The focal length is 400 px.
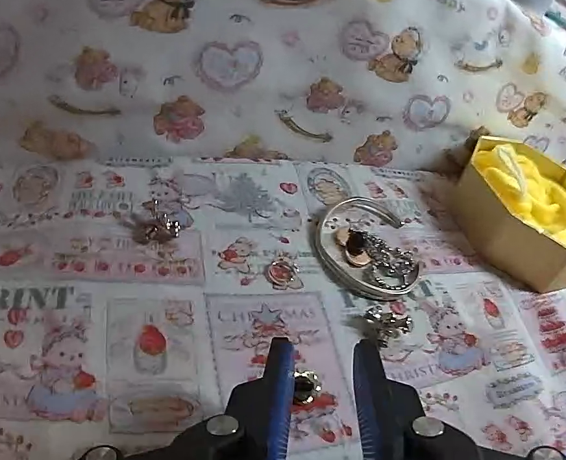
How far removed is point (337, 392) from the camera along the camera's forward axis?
0.501 feet

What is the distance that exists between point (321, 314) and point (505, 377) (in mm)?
100

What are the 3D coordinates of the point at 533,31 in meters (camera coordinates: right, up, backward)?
(0.163, 0.136, -0.204)

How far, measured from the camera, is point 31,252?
0.527 ft

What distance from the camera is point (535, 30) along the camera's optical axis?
20.3cm

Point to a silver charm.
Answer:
[386,320]

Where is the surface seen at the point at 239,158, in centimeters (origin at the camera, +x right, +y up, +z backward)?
(-2.7, 4.4, -24.2)

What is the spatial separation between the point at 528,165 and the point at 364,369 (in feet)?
0.860

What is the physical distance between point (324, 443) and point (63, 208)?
6.49 inches

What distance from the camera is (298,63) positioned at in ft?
0.682

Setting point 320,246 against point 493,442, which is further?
point 320,246

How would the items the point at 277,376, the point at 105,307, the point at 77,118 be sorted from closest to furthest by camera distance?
the point at 277,376
the point at 105,307
the point at 77,118

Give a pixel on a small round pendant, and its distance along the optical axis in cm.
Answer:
(283, 272), 19.1 cm

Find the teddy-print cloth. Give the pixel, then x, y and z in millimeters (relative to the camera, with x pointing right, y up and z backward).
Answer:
[190,73], at (-50, 83, -198)

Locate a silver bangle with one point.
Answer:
[368,254]

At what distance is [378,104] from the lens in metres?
0.235

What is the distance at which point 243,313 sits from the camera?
169 millimetres

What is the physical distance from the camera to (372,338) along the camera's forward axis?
17.5 centimetres

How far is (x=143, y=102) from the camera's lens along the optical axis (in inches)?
7.99

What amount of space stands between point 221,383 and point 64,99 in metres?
0.166

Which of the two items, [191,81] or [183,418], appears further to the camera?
[191,81]
